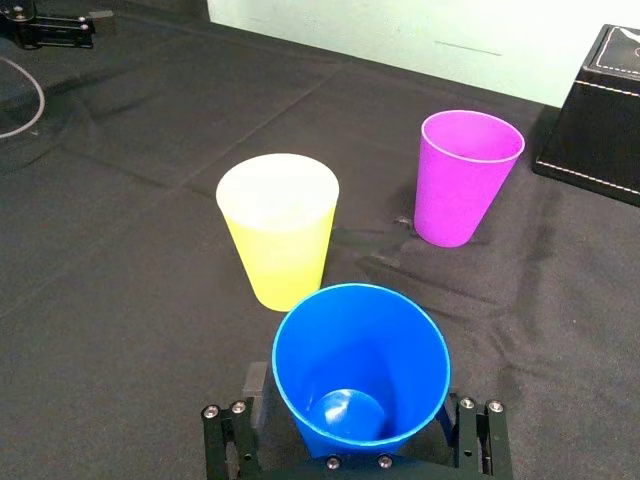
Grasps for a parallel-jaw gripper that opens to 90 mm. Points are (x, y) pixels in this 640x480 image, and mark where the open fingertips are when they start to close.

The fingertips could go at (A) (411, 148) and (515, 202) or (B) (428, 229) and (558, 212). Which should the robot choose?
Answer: A

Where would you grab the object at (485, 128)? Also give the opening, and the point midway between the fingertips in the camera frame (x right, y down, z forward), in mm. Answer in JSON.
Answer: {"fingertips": [[399, 158], [524, 188]], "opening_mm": 85, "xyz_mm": [93, -50, 268]}

